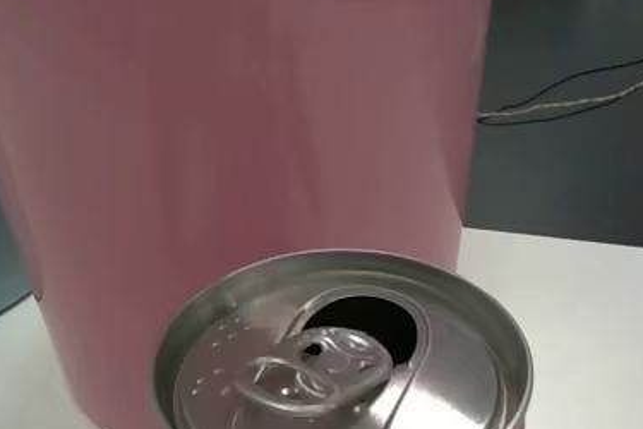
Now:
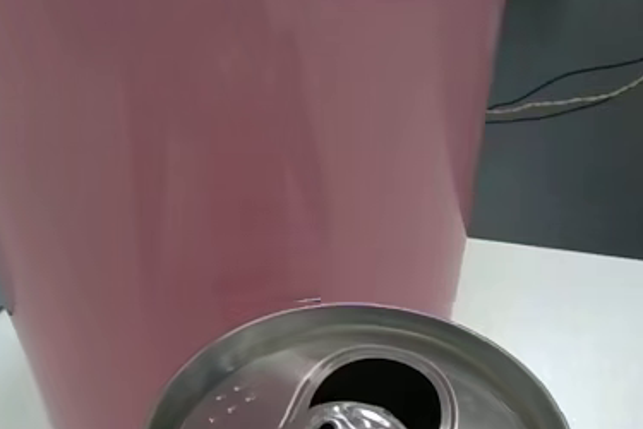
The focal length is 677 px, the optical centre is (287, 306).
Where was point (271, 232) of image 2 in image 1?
[275, 204]
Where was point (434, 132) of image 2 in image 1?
[426, 112]
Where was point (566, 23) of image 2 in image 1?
[582, 31]
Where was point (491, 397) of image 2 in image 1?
[462, 324]
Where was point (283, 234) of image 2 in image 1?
[286, 205]
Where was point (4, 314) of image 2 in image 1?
[31, 300]
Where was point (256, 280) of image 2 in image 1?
[261, 250]
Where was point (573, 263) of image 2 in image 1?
[575, 251]
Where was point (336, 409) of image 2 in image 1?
[324, 332]
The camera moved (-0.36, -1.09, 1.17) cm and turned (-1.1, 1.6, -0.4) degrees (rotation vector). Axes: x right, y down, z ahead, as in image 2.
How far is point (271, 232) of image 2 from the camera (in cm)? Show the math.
In image 1: (275, 204)
Lens distortion: small
Corrected for the turn = (275, 204) rotated by (1.1, -1.6, 0.4) degrees = (257, 190)
Parallax in y = 190 - 232 = -42 px
Pixels from centre = 190 - 306 = -116 px
Depth = (focal length × move down - pixels from centre × move ahead) / parallax = (677 × (-1.09) - (-116) × 1.17) / (-42) = (-737.93 - (-135.72)) / (-42) = -602.21 / (-42) = 14.3 cm
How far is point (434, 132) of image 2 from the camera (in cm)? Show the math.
In image 1: (426, 112)
Lens distortion: small
Corrected for the turn = (426, 112) rotated by (1.1, -1.6, 0.4) degrees = (409, 100)
Parallax in y = 100 - 132 = -32 px
Pixels from centre = 100 - 306 = -206 px
Depth = (focal length × move down - pixels from centre × move ahead) / parallax = (677 × (-1.09) - (-206) × 1.17) / (-32) = (-737.93 - (-241.02)) / (-32) = -496.91 / (-32) = 15.5 cm
